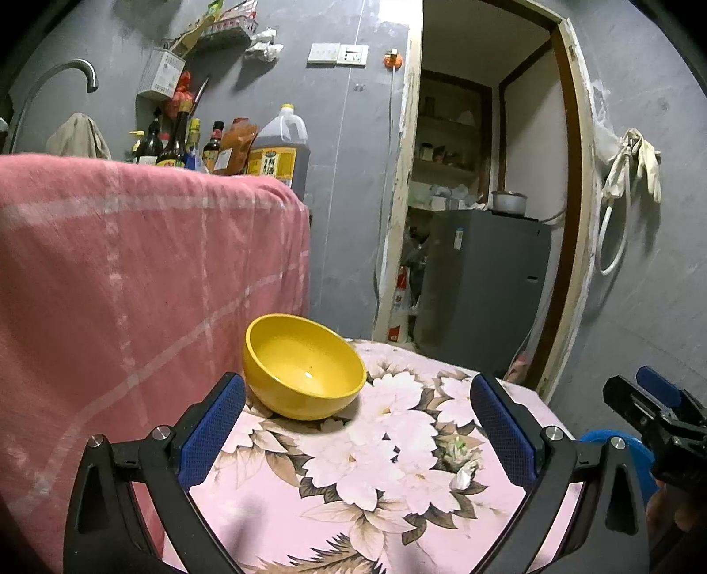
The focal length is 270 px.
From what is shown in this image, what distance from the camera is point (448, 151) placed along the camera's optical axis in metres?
1.77

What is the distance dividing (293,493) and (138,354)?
155mm

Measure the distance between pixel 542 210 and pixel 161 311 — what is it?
5.275ft

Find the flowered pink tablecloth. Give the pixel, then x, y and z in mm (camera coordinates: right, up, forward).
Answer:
(309, 521), at (-34, -168, 149)

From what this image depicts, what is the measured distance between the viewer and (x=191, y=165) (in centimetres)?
47.8

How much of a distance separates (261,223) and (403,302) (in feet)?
4.71

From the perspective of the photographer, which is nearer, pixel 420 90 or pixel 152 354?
pixel 152 354

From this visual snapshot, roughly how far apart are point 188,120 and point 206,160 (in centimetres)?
13.4

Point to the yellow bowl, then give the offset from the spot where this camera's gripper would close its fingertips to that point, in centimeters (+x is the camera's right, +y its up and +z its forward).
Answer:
[305,366], offset (-6.4, -5.5, 20.9)

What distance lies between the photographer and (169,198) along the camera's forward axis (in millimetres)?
143

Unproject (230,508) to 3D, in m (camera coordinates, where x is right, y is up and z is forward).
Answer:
(-0.092, -0.156, 0.139)

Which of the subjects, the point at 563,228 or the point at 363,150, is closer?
the point at 363,150

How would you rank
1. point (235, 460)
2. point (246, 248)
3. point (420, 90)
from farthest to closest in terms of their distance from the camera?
point (420, 90) > point (246, 248) > point (235, 460)

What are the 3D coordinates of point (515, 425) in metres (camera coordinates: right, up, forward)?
(0.052, -0.041, 0.069)

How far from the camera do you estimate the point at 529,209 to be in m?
1.29

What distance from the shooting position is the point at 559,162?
96.1cm

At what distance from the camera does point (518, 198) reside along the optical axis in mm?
1128

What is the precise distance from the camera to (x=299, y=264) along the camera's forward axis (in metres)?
0.53

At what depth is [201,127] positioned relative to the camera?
615mm
